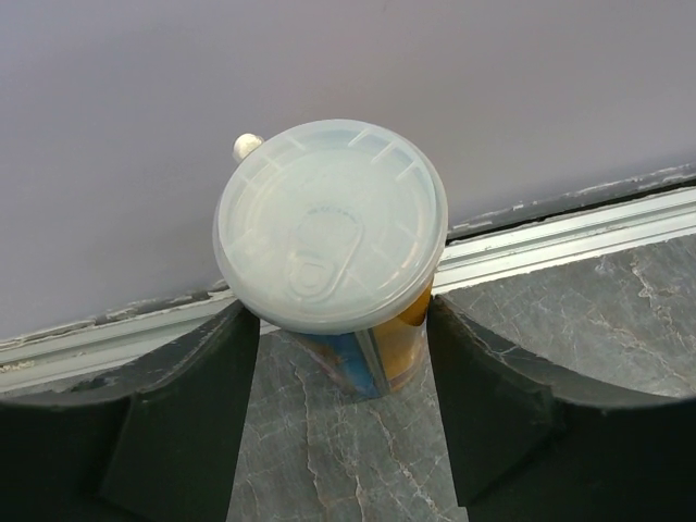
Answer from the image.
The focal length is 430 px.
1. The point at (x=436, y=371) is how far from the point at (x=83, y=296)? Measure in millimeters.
275
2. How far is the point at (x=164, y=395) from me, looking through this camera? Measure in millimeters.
73
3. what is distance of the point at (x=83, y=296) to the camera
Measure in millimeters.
304
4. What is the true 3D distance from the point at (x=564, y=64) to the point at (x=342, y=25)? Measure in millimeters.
119
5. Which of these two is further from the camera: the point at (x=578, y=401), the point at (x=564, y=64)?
point at (x=564, y=64)
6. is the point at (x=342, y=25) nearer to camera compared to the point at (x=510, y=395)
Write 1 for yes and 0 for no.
0
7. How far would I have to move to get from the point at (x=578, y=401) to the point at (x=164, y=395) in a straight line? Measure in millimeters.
66
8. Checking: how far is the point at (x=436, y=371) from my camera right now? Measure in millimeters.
138
